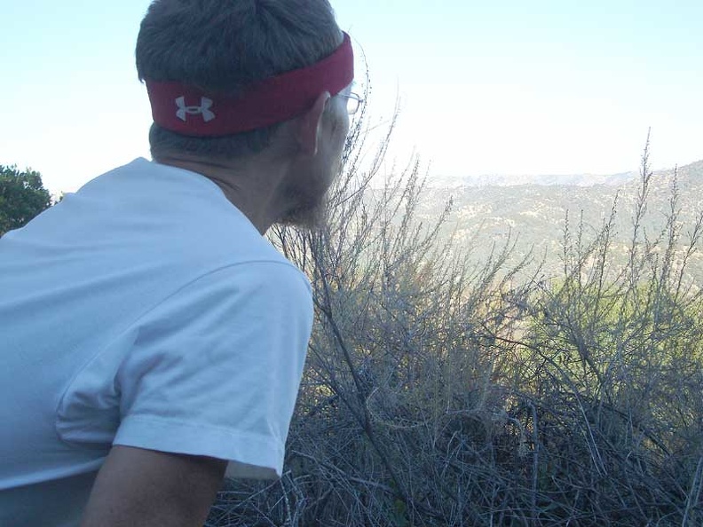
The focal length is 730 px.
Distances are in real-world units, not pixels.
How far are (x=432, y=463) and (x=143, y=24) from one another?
88.6 inches

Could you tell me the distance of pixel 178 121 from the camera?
3.79 ft

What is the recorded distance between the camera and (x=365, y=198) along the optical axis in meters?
4.90

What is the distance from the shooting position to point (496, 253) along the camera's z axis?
5051 mm

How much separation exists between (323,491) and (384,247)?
189 cm

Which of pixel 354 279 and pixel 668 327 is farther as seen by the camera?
pixel 354 279

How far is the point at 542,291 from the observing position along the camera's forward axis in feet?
12.7

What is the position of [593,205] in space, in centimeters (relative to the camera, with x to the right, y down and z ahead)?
(227, -55, 682)

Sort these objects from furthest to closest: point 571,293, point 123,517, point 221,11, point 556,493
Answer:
point 571,293
point 556,493
point 221,11
point 123,517

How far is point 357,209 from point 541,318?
1504 millimetres

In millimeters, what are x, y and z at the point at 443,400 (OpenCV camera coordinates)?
(404, 603, 3199)

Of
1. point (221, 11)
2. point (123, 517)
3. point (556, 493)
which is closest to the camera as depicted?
point (123, 517)

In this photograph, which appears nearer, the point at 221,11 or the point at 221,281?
the point at 221,281

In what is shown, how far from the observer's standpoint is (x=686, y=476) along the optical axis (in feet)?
9.24

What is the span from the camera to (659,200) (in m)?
4.75

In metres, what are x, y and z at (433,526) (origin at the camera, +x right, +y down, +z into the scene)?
(0.33, 1.04, 2.88)

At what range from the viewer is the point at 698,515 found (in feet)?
8.39

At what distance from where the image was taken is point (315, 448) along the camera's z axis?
10.3ft

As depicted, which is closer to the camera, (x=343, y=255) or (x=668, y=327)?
(x=668, y=327)

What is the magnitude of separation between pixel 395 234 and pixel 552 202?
178 inches

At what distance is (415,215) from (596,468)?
2753 millimetres

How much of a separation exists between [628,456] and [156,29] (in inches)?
95.5

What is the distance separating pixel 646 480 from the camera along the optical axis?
2736mm
